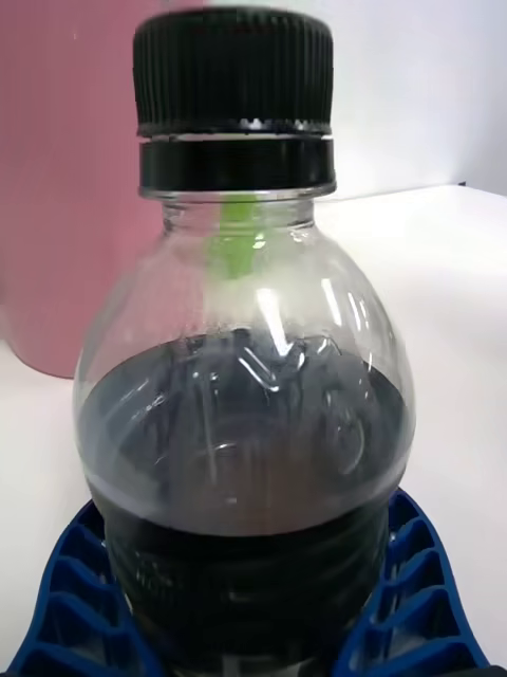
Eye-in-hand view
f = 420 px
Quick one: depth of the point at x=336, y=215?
63.7 centimeters
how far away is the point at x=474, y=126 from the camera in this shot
79.8 centimeters
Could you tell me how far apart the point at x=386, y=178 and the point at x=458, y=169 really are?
22.0 centimeters
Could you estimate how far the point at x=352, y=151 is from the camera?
66.6 centimeters
